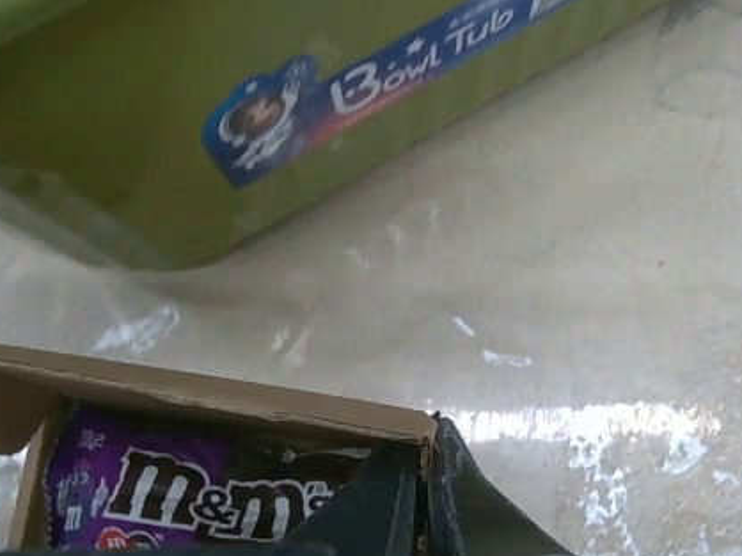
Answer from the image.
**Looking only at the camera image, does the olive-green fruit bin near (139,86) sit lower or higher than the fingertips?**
Higher

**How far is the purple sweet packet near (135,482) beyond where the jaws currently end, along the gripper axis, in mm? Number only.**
12

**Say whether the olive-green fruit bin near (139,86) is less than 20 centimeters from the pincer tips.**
Yes

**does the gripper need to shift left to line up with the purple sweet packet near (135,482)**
Yes

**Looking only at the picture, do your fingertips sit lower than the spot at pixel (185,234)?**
Yes

